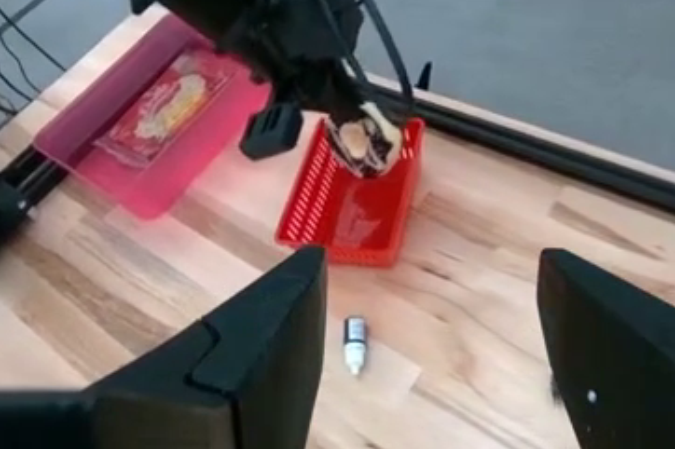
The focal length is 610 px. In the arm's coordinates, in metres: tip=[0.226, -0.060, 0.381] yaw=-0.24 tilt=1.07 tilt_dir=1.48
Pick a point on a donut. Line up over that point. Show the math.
Donut: at (373, 142)
Going straight down, the gripper lands: below the picture
Gap right in the picture ≈ -0.096 m
Gap up in the picture ≈ 0.315 m
Picture right, in the arm's axes = (cos(yaw), sin(yaw)) = (cos(-0.24), sin(-0.24)) = (0.971, -0.238)
Picture up, in the arm's axes = (-sin(yaw), cos(yaw)) = (0.238, 0.971)
Move = gap right * picture right + gap up * picture up = -0.096 * (0.971, -0.238) + 0.315 * (0.238, 0.971) = (-0.018, 0.329) m
New position = tip + move = (0.226, -0.060) + (-0.018, 0.329) = (0.208, 0.269) m
Distance to move = sqrt((-0.018)^2 + 0.329^2) = 0.329 m
Lined up before moving (within 0.02 m)? 0.329 >= 0.02, so no
